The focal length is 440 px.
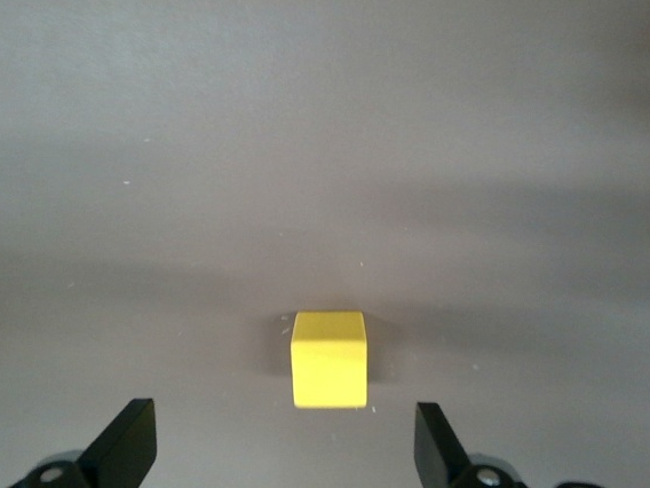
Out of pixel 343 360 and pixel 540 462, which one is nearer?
pixel 343 360

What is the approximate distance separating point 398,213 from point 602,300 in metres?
0.163

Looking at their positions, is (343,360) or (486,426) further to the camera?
(486,426)

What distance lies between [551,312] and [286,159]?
0.222 metres

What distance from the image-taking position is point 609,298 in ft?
1.053

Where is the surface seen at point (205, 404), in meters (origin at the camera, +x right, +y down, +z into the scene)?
(-0.099, 0.133, 0.361)

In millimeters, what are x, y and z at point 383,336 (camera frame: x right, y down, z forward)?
(45, 70, 337)

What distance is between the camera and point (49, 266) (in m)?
0.332

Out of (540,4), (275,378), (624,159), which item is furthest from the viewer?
(275,378)

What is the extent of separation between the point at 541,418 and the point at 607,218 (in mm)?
165

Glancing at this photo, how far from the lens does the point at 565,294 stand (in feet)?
1.054

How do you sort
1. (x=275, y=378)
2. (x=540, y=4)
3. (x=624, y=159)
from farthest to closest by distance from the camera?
(x=275, y=378) → (x=624, y=159) → (x=540, y=4)

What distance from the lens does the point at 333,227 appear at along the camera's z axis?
1.033 feet

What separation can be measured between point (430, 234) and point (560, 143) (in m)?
0.102

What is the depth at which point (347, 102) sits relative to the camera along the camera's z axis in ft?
0.955

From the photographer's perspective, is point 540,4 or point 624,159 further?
point 624,159

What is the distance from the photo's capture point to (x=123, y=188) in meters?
0.313

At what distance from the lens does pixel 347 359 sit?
0.289 meters

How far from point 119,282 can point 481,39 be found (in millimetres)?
303

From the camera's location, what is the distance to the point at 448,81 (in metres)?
0.285

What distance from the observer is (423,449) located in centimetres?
13.4

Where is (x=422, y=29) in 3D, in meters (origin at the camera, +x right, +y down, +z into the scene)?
(0.061, -0.134, 0.277)

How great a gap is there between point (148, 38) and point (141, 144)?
0.225ft
